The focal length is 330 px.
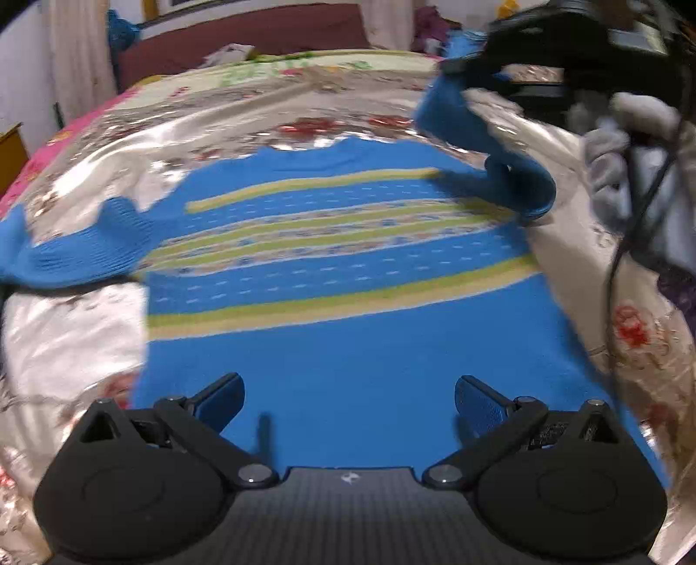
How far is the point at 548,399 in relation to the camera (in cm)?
17.8

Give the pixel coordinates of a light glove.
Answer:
[627, 144]

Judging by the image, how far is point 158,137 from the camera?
45.8cm

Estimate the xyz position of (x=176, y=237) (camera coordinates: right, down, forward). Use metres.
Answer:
(-0.163, -0.062, 0.272)

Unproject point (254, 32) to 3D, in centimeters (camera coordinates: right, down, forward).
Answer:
(-56.9, -161.5, 137.3)

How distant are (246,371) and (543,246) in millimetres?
297

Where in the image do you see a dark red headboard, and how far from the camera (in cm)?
(282, 32), 140.2 cm

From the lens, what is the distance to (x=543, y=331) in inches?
8.32

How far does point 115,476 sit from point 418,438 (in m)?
0.150

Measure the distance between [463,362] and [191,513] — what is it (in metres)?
0.186

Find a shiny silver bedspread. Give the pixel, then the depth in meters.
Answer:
(74, 330), 0.207 meters

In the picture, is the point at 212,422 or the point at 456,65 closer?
the point at 212,422

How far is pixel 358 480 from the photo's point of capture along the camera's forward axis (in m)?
0.059

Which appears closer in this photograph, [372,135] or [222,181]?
[222,181]

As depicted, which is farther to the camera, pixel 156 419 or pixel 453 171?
pixel 453 171

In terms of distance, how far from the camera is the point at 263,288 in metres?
0.239

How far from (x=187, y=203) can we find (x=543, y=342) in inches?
14.34

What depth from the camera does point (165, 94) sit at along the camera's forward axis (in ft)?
2.508

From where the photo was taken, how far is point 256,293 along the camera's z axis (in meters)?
0.235

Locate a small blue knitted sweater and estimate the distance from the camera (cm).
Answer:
(348, 348), 20.7 cm

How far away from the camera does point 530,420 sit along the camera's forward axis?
0.254 ft
